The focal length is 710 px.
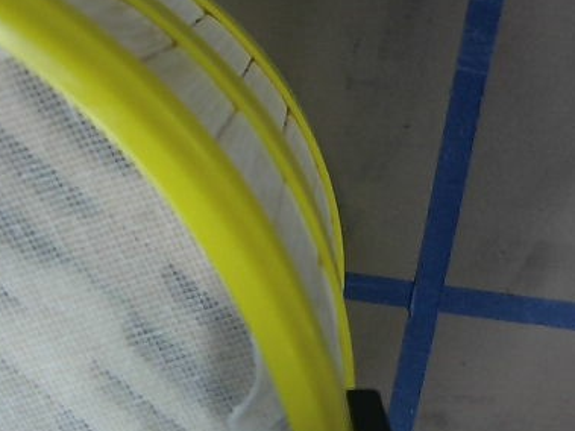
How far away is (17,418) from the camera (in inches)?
6.78

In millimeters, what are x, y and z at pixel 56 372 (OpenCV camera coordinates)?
(-54, 37, 168)

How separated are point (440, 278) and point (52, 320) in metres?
0.13

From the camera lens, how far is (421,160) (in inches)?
8.85

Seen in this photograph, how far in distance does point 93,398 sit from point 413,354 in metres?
0.12

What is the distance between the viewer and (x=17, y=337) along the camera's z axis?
0.17 metres

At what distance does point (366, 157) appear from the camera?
22.5 cm

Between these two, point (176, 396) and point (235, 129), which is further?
point (176, 396)

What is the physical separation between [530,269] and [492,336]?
0.03 metres

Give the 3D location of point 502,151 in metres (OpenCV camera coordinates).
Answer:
(0.068, -0.020, 0.223)

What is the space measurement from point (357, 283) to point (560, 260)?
0.07 metres

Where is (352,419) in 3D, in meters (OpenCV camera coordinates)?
(0.013, 0.041, 0.146)

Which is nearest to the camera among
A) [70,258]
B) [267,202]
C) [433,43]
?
[267,202]

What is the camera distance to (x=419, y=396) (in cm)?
25.5

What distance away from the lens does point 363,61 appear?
8.46 inches

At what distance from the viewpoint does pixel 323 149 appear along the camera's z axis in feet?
0.73

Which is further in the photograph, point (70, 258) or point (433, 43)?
point (433, 43)

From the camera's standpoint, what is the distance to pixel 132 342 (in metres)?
0.16

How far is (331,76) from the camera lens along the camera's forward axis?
0.711 ft

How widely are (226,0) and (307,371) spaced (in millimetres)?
131

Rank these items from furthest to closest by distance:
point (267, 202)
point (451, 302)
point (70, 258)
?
point (451, 302) > point (70, 258) > point (267, 202)

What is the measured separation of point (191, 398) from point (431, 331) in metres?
0.11
